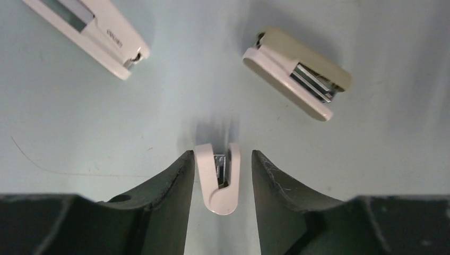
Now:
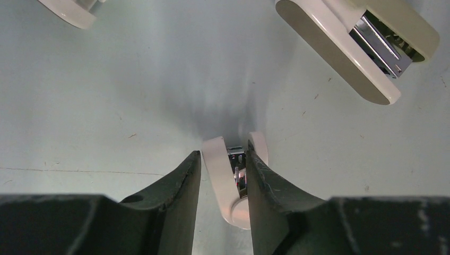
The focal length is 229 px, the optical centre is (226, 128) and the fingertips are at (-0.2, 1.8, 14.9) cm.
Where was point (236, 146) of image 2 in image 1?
[220, 152]
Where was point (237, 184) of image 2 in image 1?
[217, 179]
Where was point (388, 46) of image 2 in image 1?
[318, 82]
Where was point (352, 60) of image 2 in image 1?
[294, 92]
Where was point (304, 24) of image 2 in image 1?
[260, 72]
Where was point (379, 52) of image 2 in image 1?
[312, 87]
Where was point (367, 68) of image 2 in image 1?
[306, 97]
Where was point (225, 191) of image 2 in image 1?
[208, 185]
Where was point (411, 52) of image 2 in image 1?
[336, 86]
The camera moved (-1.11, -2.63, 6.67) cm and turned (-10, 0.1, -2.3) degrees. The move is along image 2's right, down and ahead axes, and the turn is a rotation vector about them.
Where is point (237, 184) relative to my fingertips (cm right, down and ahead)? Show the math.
Same point in image 1: (217, 179)
Lens distortion: small
Corrected for the turn = (217, 179) rotated by (10, -0.1, 2.3) degrees = (216, 138)
Parallax in y = 138 - 184 = -46 px
Pixels from centre = 138 - 128 = 10 px
Depth = (focal length * move down - pixels from centre * move ahead) / parallax = (229 * (-2.63) - 10 * 6.67) / (-46) = (-602.27 - 66.7) / (-46) = -668.97 / (-46) = 14.5 cm
Right of the camera = (x - centre x) * depth / focal length = (237 - 226) * 14.5 / 229 = 0.7 cm
Down from the camera = (y - centre y) * depth / focal length = (184 - 128) * 14.5 / 229 = 3.5 cm
From the fingertips = (right, down, depth) - fingertips = (0.7, 3.5, 14.5) - (-0.2, 1.8, 14.9) = (0.9, 1.7, -0.4) cm
If I closed now, would that point be between the fingertips? yes
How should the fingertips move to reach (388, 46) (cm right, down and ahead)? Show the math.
Same point in image 1: (318, 82)
Lens distortion: small
Corrected for the turn = (318, 82) rotated by (10, -0.1, 2.3) degrees = (325, 43)
Parallax in x = 325 - 388 = -63 px
Pixels from centre = 325 - 226 = 99 px
Depth = (focal length * move right - pixels from centre * move ahead) / parallax = (229 * (-1.11) - 99 * 6.67) / (-63) = (-254.19 - 660.33) / (-63) = -914.52 / (-63) = 14.5 cm
Right of the camera = (x - centre x) * depth / focal length = (388 - 226) * 14.5 / 229 = 10.3 cm
Down from the camera = (y - centre y) * depth / focal length = (46 - 128) * 14.5 / 229 = -5.2 cm
From the fingertips = (right, down, depth) - fingertips = (10.3, -5.2, 14.5) - (-0.2, 1.8, 14.9) = (10.5, -7.0, -0.4) cm
If I closed now, would that point be between the fingertips? no
